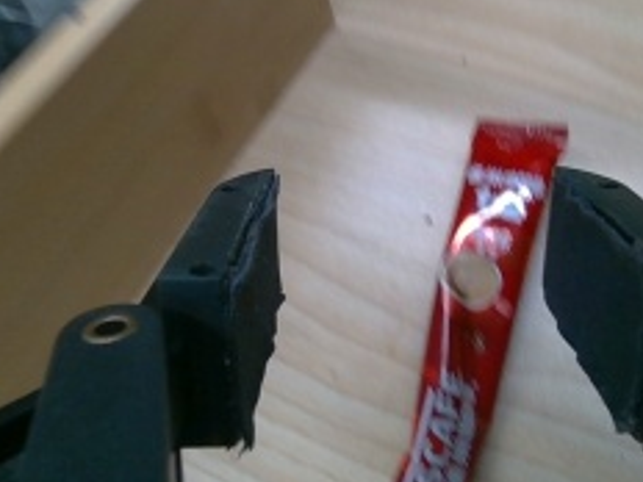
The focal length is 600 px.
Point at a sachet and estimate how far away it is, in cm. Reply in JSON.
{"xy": [478, 308], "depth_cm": 15.4}
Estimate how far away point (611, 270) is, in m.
0.080
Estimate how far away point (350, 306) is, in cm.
17.4
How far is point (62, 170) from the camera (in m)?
0.147
